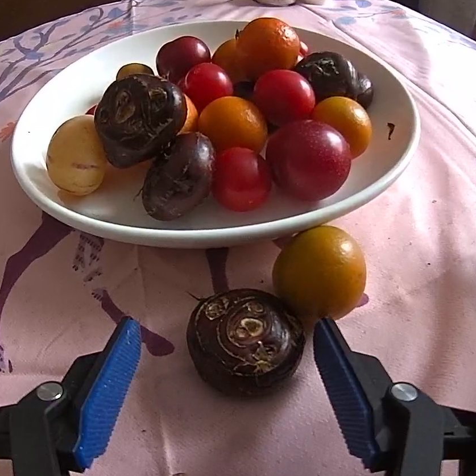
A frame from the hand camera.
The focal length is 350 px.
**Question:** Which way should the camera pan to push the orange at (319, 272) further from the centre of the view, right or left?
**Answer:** left

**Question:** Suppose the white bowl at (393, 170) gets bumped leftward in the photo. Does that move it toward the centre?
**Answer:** yes

